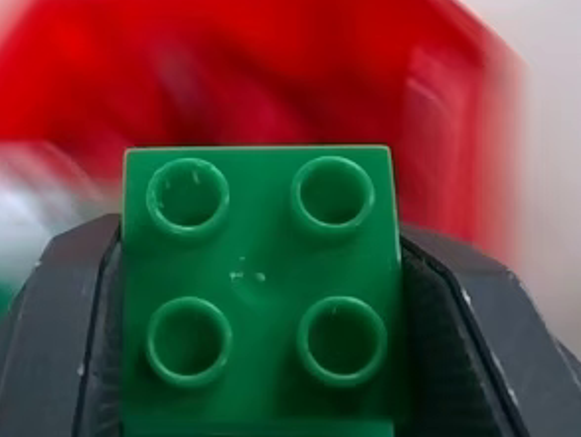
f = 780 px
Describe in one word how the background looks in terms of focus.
Blurry

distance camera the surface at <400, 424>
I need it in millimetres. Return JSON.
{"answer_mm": 81}

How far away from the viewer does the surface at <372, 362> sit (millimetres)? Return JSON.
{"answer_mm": 81}

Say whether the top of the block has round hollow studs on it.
Yes, it does.

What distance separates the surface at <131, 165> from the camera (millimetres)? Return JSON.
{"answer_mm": 90}

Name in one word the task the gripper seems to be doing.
Grasping

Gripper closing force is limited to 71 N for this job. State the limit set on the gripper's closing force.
71 N

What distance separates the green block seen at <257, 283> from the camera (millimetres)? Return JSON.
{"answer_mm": 85}

